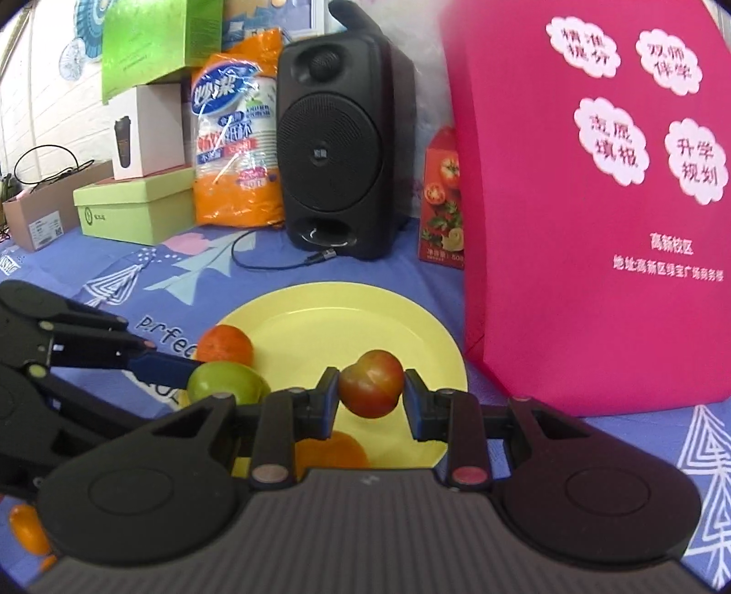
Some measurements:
[INFO] closer to viewer the red-brown fruit at pixel (370, 383) vs the point at (415, 417): the point at (415, 417)
[INFO] measured depth of the point at (571, 91): 0.183 metres
[INFO] the point at (113, 89) distance to camera: 0.382 metres
[INFO] depth reading for the point at (578, 118): 0.179 metres
[INFO] 3D dist the point at (224, 280) to the red-brown fruit at pixel (370, 383): 0.251 metres
[INFO] the point at (475, 121)–the point at (415, 417) distance: 0.174 metres
